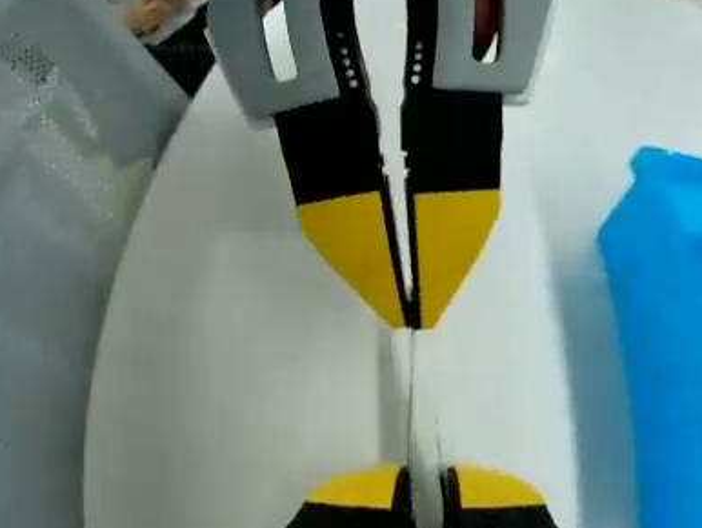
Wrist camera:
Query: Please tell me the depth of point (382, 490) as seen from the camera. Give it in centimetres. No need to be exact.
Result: 8 cm
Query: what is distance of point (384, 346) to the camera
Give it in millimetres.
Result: 143 mm
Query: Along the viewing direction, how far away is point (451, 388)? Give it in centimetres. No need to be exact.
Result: 13 cm
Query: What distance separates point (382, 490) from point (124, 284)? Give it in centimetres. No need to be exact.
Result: 15 cm
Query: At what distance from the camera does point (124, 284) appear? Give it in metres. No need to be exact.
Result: 0.16 m
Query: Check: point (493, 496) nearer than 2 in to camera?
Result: no
